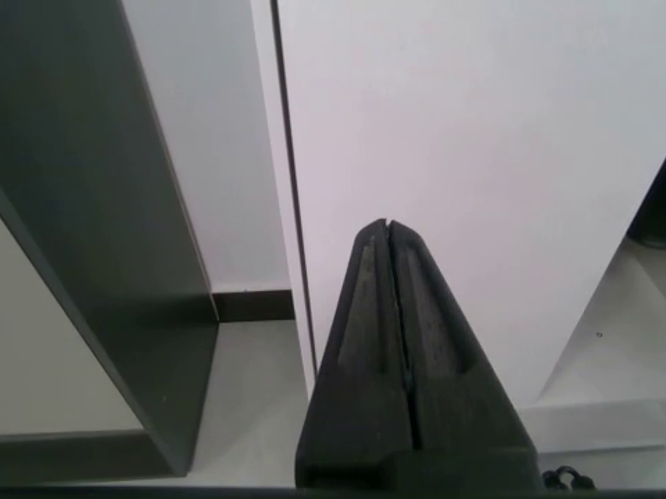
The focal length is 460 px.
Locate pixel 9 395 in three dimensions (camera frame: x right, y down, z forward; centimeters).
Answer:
(-32.4, 14.7, 46.4)

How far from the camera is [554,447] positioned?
1.996 ft

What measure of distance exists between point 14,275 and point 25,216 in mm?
54

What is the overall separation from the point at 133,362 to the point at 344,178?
33.0cm

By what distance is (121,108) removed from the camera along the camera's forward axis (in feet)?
1.57

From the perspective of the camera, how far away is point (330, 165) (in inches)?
11.46

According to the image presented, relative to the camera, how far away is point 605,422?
0.58m

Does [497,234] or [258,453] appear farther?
[258,453]

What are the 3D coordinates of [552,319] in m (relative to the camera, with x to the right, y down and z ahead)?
(0.204, 0.065, 0.410)

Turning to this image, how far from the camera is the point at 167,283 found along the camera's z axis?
23.04 inches

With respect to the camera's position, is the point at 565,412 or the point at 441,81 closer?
the point at 441,81

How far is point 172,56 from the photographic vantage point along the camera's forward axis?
523 mm

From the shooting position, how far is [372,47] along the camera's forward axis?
0.24 m

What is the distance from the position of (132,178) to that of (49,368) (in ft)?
0.67

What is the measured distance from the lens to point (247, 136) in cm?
58.7

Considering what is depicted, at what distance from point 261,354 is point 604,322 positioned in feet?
1.69

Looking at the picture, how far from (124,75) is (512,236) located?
42.1 centimetres

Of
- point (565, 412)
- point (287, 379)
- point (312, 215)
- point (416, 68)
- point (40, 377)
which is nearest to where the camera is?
point (416, 68)

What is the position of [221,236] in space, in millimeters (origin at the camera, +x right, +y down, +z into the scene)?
(-168, -20, 696)

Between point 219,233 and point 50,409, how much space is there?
30.9 cm

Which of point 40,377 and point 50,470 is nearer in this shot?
point 40,377

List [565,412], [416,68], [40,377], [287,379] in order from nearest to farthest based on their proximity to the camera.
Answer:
[416,68] < [40,377] < [565,412] < [287,379]

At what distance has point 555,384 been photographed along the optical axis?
54.7 centimetres
